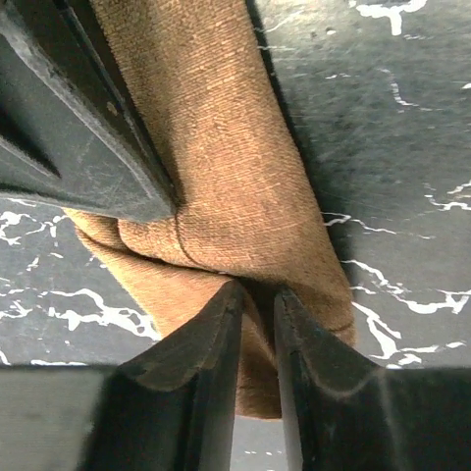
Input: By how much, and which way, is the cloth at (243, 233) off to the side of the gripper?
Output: 0.4 cm left.
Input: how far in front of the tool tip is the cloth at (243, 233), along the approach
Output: 0.8 cm.
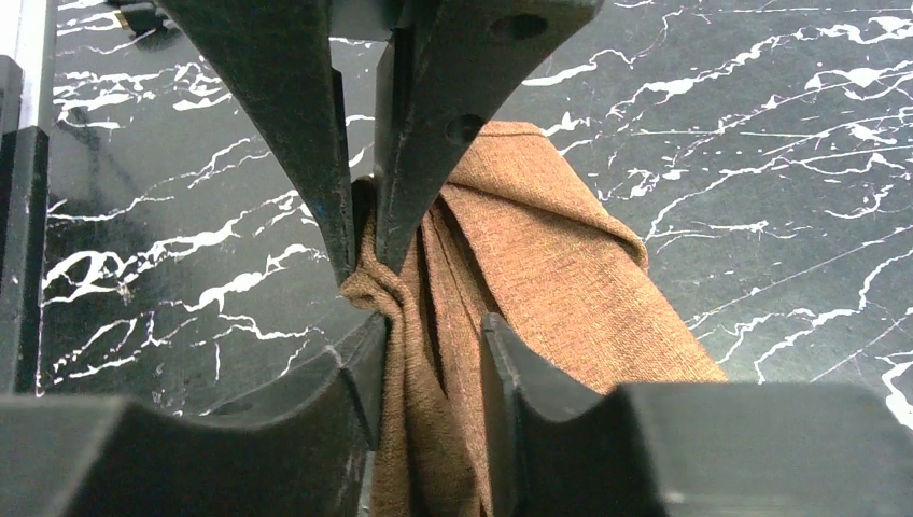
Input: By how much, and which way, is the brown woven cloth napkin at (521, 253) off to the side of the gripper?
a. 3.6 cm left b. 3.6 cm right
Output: b. 3.6 cm right
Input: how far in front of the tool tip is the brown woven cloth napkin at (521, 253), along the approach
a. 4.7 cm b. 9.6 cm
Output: a. 4.7 cm
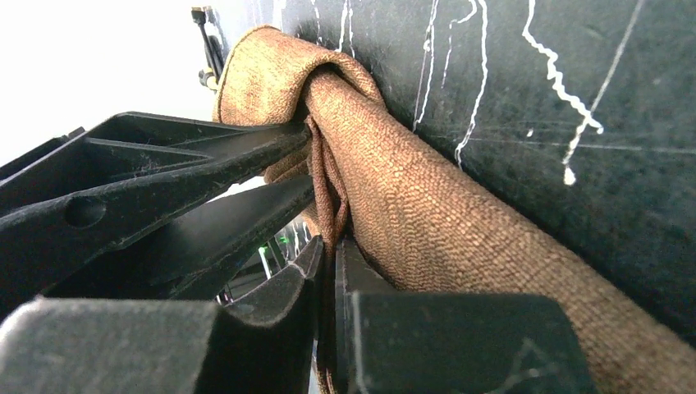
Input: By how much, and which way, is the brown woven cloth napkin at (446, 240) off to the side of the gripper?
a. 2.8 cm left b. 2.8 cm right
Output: b. 2.8 cm right
